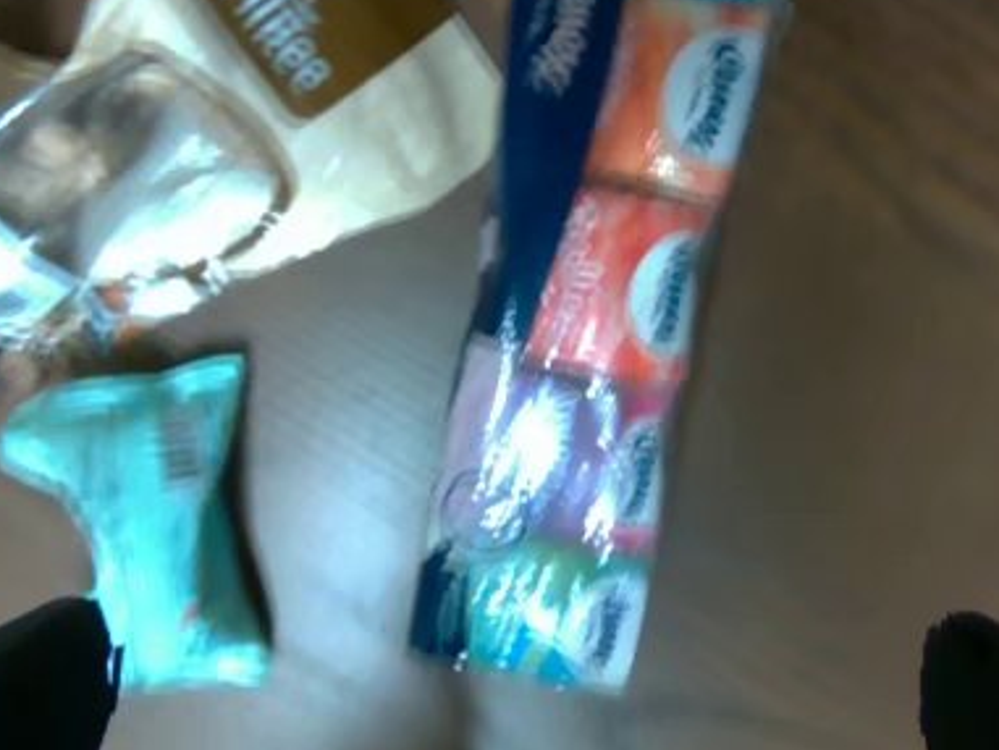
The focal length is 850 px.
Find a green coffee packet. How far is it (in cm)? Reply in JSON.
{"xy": [119, 441], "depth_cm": 28.6}
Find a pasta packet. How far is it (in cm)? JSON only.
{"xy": [43, 200], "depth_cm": 26.8}
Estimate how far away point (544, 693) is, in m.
0.336
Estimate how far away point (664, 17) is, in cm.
22.7
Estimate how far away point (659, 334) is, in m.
0.242
